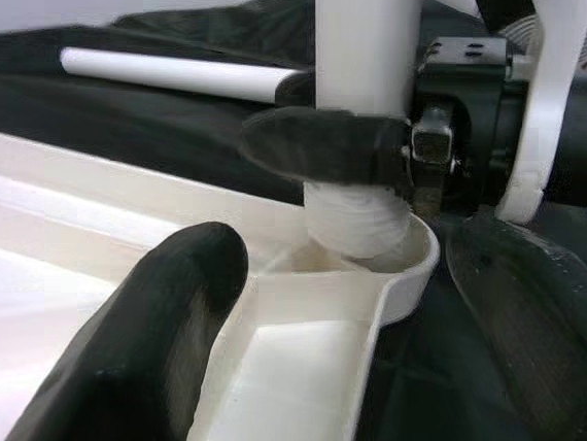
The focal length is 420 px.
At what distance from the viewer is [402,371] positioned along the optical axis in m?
0.197

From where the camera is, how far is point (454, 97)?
133 mm

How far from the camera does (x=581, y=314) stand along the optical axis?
0.060 m

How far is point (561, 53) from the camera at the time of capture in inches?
4.37

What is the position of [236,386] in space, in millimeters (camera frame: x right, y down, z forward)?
(-23, 68, 173)

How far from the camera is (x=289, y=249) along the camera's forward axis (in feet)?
0.676

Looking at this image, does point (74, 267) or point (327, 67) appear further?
point (74, 267)

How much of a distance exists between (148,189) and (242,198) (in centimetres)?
6.2

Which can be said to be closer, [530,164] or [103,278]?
[530,164]

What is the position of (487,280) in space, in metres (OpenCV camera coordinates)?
(0.039, 0.012, 0.082)

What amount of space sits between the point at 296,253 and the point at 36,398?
0.150 metres

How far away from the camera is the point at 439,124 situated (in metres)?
0.128

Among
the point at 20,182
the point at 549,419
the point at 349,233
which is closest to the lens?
the point at 549,419

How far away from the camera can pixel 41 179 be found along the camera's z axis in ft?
0.882

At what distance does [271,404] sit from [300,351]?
0.024 m

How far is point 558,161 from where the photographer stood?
0.130 metres

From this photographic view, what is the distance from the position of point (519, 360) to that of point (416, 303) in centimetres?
13.5

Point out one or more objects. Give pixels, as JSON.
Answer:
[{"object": "round socket", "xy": [415, 261]}]
